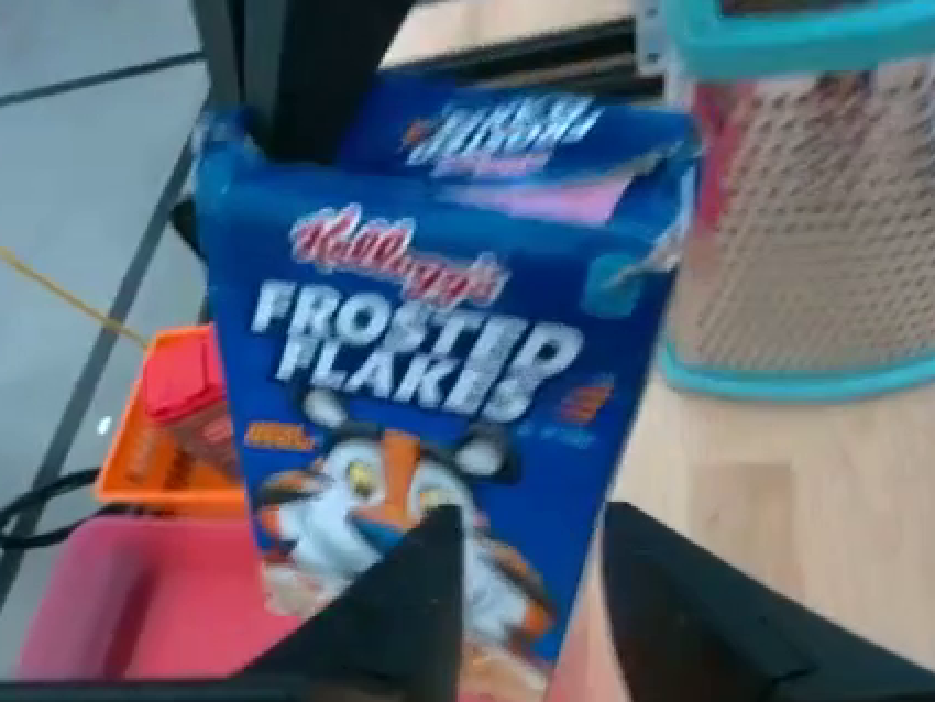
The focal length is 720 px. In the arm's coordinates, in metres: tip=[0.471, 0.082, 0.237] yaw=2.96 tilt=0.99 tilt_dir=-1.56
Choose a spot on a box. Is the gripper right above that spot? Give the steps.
Box: at (436, 397)
Going straight down, the gripper lands at: (562, 594)
Gap right in the image ~ -0.012 m
Gap up in the image ~ 0.022 m
Image right, in the arm's axes = (cos(yaw), sin(yaw)) = (cos(2.96), sin(2.96)) = (-0.984, 0.181)
Image up, in the arm's axes = (-sin(yaw), cos(yaw)) = (-0.181, -0.984)
Move = gap right * image right + gap up * image up = -0.012 * (-0.984, 0.181) + 0.022 * (-0.181, -0.984) = (0.008, -0.024) m
Target = tip + move = (0.471, 0.082) + (0.008, -0.024) = (0.479, 0.058) m
Length of the move = sqrt(0.008**2 + (-0.024)**2) = 0.025 m
Lined up (within 0.02 m)? 0.025 >= 0.02, so no
